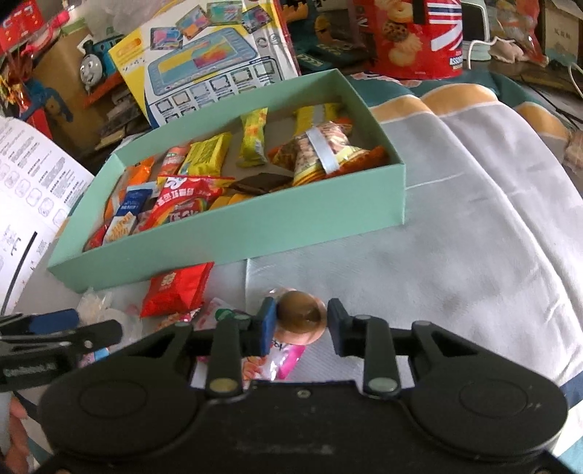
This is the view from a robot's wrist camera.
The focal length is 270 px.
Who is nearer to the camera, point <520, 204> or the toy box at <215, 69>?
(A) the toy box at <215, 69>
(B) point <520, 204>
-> (B) point <520, 204>
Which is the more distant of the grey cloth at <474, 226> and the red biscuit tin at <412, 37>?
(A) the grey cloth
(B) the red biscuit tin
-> (B) the red biscuit tin
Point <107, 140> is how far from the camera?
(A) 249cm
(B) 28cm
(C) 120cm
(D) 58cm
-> (D) 58cm
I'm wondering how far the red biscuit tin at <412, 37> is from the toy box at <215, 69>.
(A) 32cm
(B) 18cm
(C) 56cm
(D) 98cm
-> (A) 32cm
